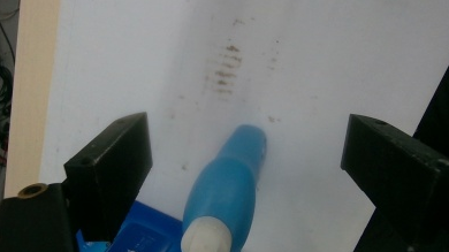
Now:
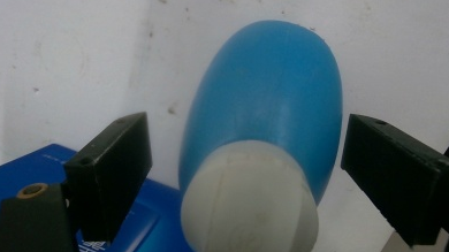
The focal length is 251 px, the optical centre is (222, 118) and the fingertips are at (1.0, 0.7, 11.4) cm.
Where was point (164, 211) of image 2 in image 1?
[174, 239]
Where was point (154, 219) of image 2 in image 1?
[168, 244]
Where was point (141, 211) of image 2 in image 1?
[160, 239]
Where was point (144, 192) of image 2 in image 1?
[162, 223]
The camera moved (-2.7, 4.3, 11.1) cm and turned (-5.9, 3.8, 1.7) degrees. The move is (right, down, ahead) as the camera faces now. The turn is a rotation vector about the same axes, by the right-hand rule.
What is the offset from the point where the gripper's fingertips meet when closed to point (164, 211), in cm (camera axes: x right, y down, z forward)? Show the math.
Match in image 1: (174, 239)
Lens distortion: small
With the camera's turn undone = (174, 239) rotated by (5.9, -3.8, -1.7) degrees = (162, 212)
Parallax in x = 162 - 164 = -2 px, too small to triangulate
Depth by eye: about 24.3 cm
Right of the camera = (x - centre x) * depth / focal length = (164 - 222) * 24.3 / 251 = -5.6 cm
Down from the camera = (y - centre y) * depth / focal length = (211 - 118) * 24.3 / 251 = 9.0 cm
Offset = (right, down, depth) - fingertips = (-5.6, 9.0, 24.3) - (1.0, 0.7, 11.4) = (-6.6, 8.3, 12.9) cm
Between the fingers? no
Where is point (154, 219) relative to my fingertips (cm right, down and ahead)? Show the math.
Match in image 1: (168, 244)
Lens distortion: small
With the camera's turn undone = (168, 244) rotated by (5.9, -3.8, -1.7) degrees = (156, 217)
Parallax in x = 156 - 154 = 2 px, too small to triangulate
Depth by eye: about 22.9 cm
Right of the camera = (x - centre x) * depth / focal length = (154 - 222) * 22.9 / 251 = -6.2 cm
Down from the camera = (y - centre y) * depth / focal length = (219 - 118) * 22.9 / 251 = 9.2 cm
Offset = (right, down, depth) - fingertips = (-6.2, 9.2, 22.9) - (1.0, 0.7, 11.4) = (-7.2, 8.5, 11.5) cm
Between the fingers? no
